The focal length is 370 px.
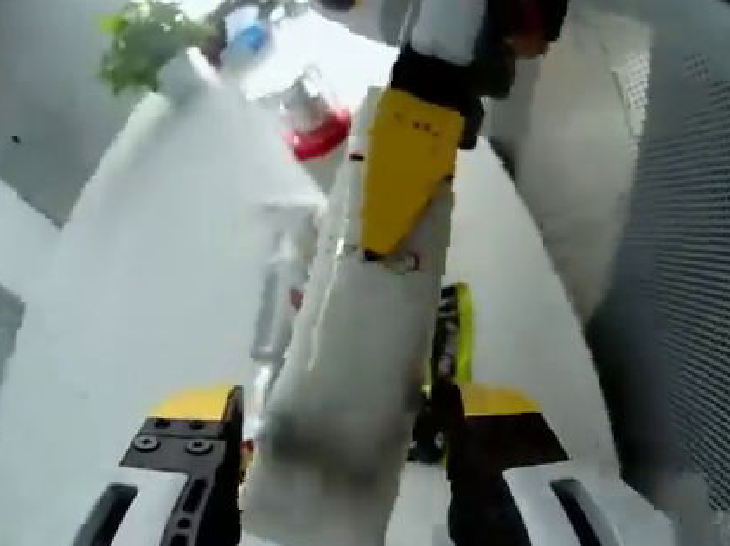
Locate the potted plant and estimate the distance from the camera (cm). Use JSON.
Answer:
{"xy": [147, 47], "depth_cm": 69.9}

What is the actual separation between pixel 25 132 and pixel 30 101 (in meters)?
0.287

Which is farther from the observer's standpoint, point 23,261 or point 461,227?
point 23,261

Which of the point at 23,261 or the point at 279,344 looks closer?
the point at 279,344

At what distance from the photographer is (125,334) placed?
1.297ft

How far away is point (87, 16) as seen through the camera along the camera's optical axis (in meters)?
1.377

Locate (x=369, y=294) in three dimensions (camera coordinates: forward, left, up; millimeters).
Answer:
(104, -1, -6)

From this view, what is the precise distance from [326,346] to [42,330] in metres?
0.831

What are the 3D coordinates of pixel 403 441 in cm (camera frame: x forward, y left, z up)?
(10.0, -1.2, -5.0)

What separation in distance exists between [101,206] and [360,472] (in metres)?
0.965

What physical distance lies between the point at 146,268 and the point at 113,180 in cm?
58.7

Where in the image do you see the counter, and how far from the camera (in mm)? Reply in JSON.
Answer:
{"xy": [156, 306], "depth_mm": 393}

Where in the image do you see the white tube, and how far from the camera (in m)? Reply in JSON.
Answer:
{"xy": [338, 393], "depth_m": 0.100}

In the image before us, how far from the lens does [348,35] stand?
0.570m

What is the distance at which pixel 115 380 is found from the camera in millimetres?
357

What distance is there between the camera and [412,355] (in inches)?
4.09

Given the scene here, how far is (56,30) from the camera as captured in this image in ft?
4.384

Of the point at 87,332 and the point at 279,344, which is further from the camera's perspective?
the point at 87,332

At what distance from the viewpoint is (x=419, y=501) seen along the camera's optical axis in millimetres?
184

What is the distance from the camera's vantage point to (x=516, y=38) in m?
0.133
